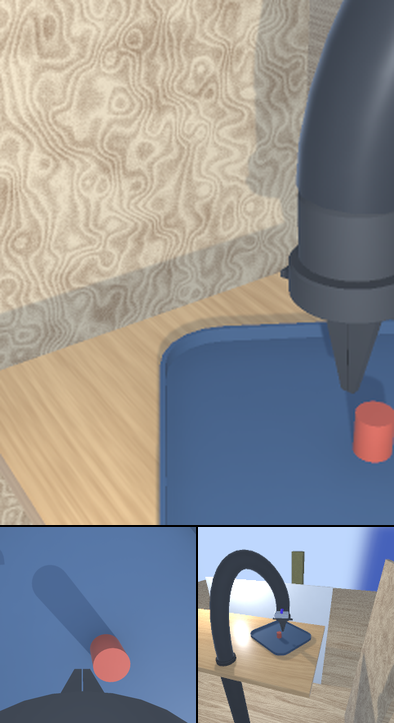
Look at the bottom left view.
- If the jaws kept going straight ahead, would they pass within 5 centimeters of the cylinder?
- Yes
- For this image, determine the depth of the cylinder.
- Around 14.8 centimeters.
